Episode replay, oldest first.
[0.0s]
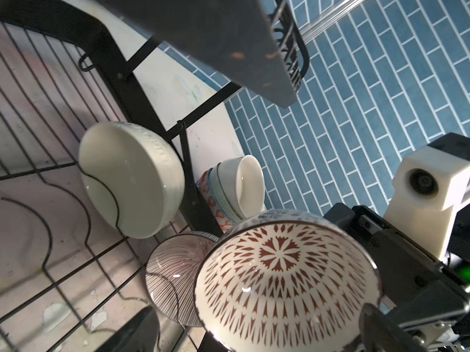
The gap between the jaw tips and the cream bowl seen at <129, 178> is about 0.216 m.
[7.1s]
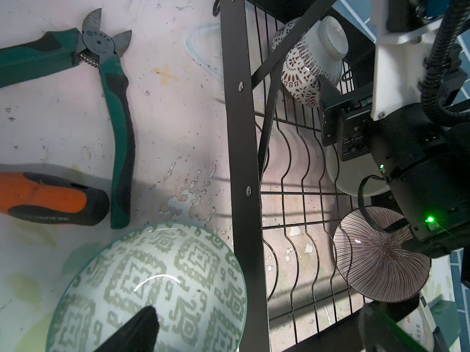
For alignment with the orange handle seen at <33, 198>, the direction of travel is left.
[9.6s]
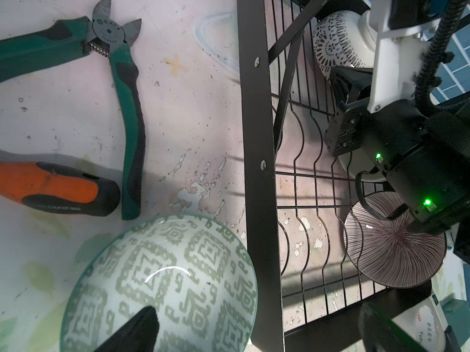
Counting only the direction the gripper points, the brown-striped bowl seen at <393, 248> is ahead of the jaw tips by 0.169 m.
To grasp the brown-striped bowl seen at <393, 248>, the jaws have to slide right.
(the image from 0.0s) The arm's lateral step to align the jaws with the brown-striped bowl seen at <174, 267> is 0.103 m left.
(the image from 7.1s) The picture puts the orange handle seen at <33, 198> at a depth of 0.129 m.
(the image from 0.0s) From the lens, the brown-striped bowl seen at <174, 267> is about 0.266 m away.
